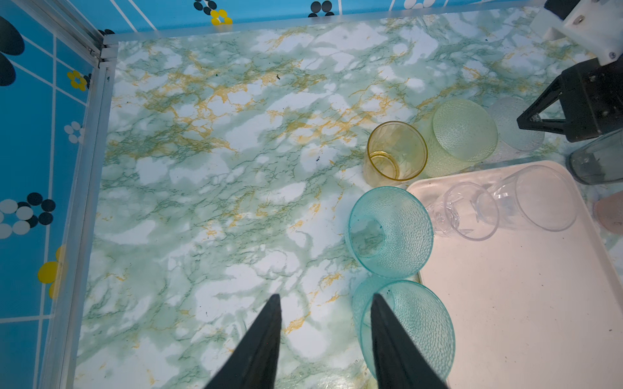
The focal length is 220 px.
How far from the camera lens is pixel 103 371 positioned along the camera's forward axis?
0.258 metres

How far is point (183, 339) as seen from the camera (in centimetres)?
27.0

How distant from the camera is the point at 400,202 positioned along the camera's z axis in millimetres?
218

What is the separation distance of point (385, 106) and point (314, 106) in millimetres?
118

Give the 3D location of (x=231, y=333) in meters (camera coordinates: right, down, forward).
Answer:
(-0.117, 0.181, 0.274)

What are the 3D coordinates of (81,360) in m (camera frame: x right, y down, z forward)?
(-0.290, 0.201, 0.260)

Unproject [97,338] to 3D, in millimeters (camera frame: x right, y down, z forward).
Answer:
(-278, 181, 267)

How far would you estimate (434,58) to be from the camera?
400mm

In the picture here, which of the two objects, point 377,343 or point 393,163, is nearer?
point 377,343

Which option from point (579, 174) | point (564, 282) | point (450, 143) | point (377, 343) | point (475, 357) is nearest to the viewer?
point (377, 343)

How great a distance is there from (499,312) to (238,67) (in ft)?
1.715

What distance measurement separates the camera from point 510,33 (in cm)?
42.3

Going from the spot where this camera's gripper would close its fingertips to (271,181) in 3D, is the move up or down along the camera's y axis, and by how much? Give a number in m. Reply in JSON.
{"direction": "up", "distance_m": 0.050}

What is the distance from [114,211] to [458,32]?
0.642m

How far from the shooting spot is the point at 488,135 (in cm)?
25.3

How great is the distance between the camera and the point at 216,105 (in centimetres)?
35.7

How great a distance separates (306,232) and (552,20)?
0.358 m

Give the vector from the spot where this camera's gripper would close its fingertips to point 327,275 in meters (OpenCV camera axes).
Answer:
(0.005, 0.070, 0.202)

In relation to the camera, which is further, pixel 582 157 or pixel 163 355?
pixel 582 157

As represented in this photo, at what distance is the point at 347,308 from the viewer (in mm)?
286

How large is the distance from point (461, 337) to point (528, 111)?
0.287m

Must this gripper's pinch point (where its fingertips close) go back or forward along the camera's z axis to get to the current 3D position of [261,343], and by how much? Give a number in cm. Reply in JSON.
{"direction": "back", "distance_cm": 2.7}

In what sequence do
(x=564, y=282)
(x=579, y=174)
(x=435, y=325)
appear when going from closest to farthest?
(x=435, y=325)
(x=564, y=282)
(x=579, y=174)

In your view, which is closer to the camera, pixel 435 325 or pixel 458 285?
pixel 435 325

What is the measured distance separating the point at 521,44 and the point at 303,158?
0.467 m

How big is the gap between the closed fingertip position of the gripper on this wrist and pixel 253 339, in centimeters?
3.4

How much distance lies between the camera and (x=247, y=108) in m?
0.358
